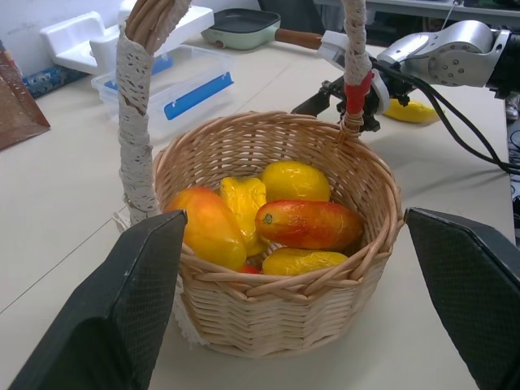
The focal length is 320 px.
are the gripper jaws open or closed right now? open, spread apart
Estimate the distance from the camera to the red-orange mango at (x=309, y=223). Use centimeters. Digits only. 25.2
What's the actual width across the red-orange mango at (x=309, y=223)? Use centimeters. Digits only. 3.9
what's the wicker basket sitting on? The basket is sitting on a pale, light-colored tabletop.
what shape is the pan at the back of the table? It's a square-ish pan with rounded corners and a long straight handle.
